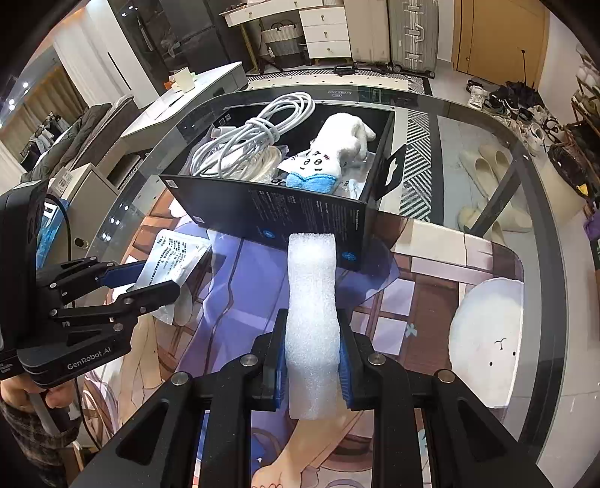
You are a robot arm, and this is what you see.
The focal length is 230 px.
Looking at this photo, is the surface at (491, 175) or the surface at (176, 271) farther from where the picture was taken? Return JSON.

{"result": "surface at (491, 175)"}

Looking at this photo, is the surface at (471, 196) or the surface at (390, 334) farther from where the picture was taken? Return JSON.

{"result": "surface at (471, 196)"}

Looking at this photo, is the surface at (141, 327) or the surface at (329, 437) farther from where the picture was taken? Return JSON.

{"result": "surface at (141, 327)"}

